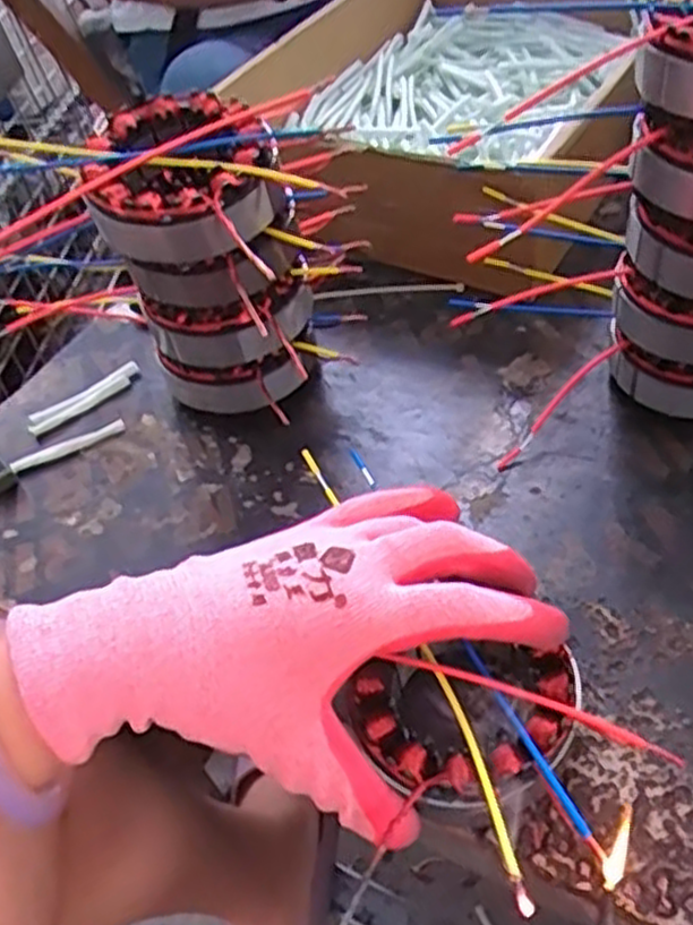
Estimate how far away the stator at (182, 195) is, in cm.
38.3
